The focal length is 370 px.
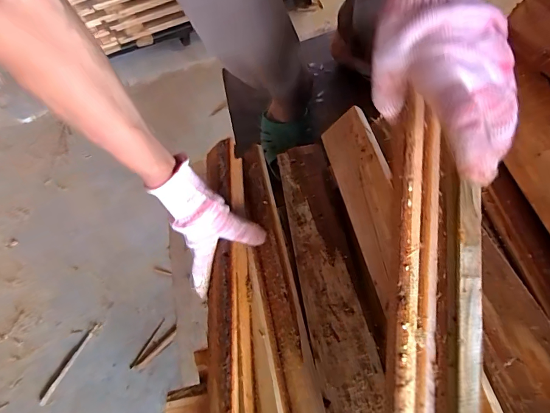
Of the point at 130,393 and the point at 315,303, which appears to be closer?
the point at 315,303

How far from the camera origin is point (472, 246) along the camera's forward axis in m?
0.257

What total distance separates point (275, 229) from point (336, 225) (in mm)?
89

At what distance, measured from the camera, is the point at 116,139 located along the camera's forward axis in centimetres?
38.9

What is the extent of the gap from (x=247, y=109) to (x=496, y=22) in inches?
22.76

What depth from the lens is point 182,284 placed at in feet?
3.190

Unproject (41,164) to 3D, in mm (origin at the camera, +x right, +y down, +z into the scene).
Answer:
(-1050, -187, 1843)

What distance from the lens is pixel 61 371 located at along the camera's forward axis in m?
1.401

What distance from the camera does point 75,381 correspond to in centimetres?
136.8

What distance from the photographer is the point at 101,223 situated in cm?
165.7

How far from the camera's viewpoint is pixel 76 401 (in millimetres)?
1332

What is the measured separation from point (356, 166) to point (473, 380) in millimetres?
283

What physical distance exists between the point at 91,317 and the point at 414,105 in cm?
151.2

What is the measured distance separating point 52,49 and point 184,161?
0.163 metres

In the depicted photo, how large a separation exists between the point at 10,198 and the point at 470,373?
6.836 feet

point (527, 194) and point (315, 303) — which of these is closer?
point (527, 194)

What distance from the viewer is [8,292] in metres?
1.587

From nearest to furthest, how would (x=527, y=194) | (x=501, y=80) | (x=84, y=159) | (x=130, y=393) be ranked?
(x=501, y=80) → (x=527, y=194) → (x=130, y=393) → (x=84, y=159)

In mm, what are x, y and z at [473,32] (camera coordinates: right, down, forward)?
(136, -118, 243)

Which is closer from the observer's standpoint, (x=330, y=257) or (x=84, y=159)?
(x=330, y=257)

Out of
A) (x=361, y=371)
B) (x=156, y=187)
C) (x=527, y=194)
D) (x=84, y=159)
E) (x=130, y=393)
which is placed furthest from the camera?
(x=84, y=159)

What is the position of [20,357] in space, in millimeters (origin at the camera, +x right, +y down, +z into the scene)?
(-924, 562, 1469)

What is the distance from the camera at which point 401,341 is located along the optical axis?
26.1 centimetres
